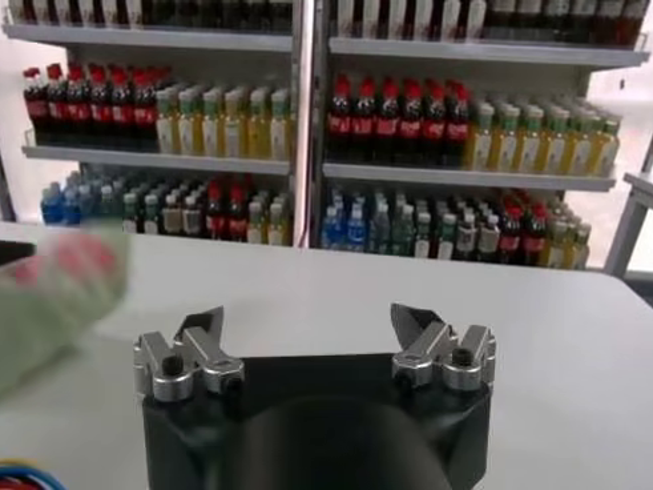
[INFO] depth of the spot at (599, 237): 1.81 m
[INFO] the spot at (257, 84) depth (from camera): 1.59 m
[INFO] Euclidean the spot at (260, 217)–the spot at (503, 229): 0.78 m
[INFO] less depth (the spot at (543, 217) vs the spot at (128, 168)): the spot at (543, 217)
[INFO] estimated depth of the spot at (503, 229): 1.39 m
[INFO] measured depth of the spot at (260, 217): 1.45 m
